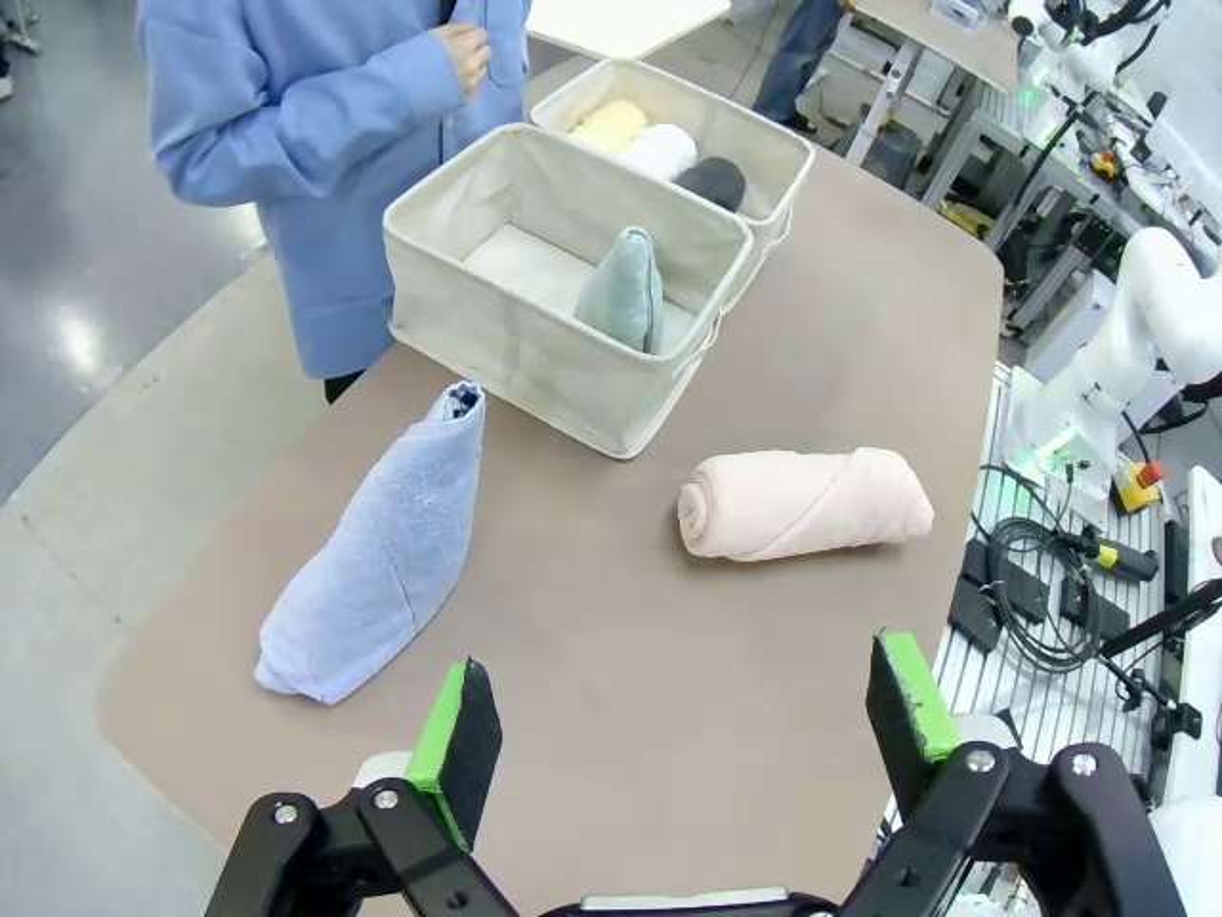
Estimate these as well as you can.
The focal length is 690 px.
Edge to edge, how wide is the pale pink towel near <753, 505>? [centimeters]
Just about 8.3 centimeters.
